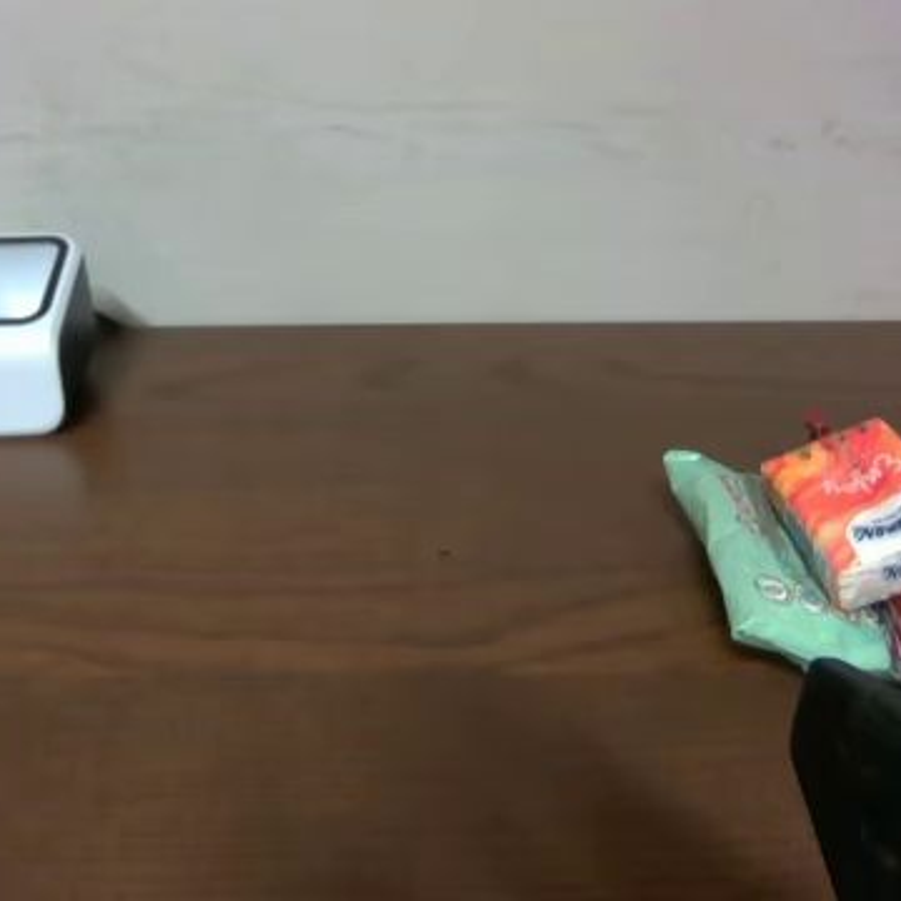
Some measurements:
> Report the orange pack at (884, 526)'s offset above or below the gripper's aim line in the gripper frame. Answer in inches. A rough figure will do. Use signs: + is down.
3
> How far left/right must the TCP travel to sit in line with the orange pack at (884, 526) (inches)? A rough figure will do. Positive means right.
8
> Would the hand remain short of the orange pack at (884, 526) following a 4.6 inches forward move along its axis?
yes
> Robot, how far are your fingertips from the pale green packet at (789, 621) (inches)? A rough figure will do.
11
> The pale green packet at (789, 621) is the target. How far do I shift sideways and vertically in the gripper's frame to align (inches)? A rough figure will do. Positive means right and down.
6, 5
